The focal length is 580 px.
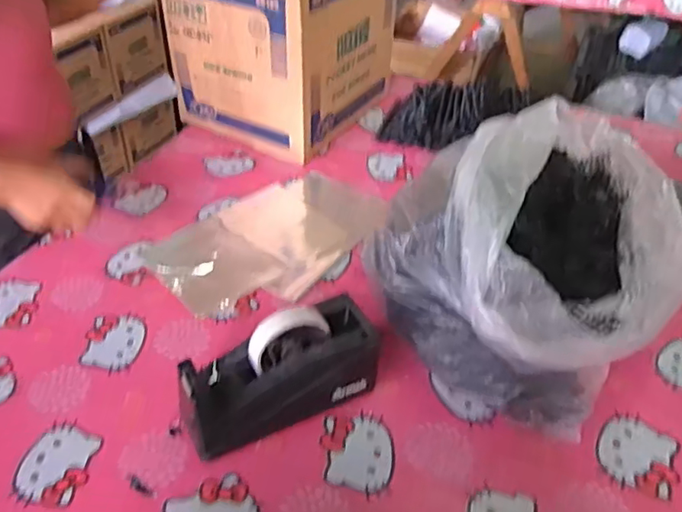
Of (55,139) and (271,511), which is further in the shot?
(55,139)

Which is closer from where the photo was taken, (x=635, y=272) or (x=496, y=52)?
(x=635, y=272)

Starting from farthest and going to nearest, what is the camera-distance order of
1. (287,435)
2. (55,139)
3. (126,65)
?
(126,65) → (55,139) → (287,435)

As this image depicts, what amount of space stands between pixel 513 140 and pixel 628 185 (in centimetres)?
15.3

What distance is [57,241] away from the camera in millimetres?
813

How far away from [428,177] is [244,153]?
432 mm

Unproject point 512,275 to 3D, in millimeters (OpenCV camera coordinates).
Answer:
(160, 18, 555)

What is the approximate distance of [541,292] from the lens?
22.20 inches

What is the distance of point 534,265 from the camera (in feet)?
1.87

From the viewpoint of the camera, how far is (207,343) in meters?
0.68

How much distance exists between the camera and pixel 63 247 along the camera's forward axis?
809 mm

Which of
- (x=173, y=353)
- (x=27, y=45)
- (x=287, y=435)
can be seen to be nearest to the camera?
(x=287, y=435)

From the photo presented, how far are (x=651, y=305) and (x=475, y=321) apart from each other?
0.17 m

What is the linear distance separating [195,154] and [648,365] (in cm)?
75.6

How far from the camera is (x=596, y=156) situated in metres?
0.69

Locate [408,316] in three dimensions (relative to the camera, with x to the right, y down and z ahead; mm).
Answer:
(73, 67, 644)

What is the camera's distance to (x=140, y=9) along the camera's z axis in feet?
6.92

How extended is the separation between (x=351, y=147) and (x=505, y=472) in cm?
62.7

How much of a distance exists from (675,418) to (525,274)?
0.834 feet

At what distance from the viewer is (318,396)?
598 millimetres

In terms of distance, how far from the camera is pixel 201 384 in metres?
0.54

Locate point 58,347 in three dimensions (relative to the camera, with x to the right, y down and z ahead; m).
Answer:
(-0.340, 0.110, 0.674)

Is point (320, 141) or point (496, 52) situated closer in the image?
point (320, 141)
